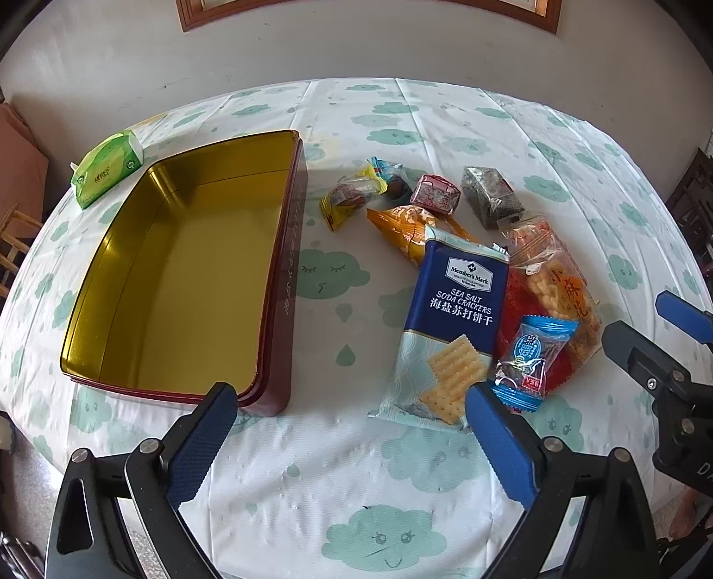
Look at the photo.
1. Please tell me the depth of the spot at pixel (319, 395) as seen from the camera.
A: 161 mm B: 98 mm
A
2. How far are the spot at pixel (494, 159) and the spot at pixel (350, 204) from each other?
A: 209 mm B: 108 mm C: 406 mm
A
3. Of the two, the spot at pixel (463, 93) and the spot at pixel (224, 498), which is closest to the camera?
A: the spot at pixel (224, 498) B: the spot at pixel (463, 93)
A
4. Depth check: which is nearer the camera, the spot at pixel (482, 147) or the spot at pixel (350, 204)?
A: the spot at pixel (350, 204) B: the spot at pixel (482, 147)
A
5. Please tell me the depth of the spot at pixel (494, 159) as seen from the camera.
A: 293 mm B: 166 mm
A
6. Measure the spot at pixel (463, 93) to the spot at pixel (365, 474), straight line.
A: 597 mm B: 290 mm
A
